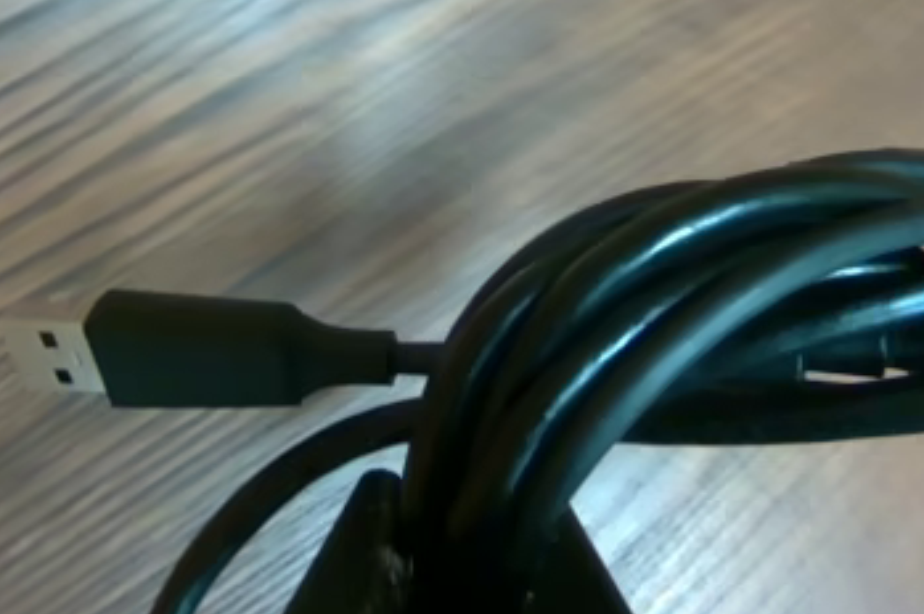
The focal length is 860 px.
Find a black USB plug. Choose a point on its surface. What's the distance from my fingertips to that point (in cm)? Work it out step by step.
Where the fingertips would meet: at (465, 520), depth ~ 9.5 cm
Black USB plug: at (162, 350), depth ~ 12.5 cm
Ahead = object depth - fingertip depth = 12.5 - 9.5 = 3.0 cm
Right of the fingertips ~ -4.4 cm
Down from the fingertips ~ -1.4 cm
Distance = sqrt(ahead**2 + right**2 + down**2) = sqrt(3.0**2 + (-4.4)**2 + (-1.4)**2) = 5.5 cm
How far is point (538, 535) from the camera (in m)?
0.077
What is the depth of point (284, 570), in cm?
19.2
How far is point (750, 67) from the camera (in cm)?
20.8
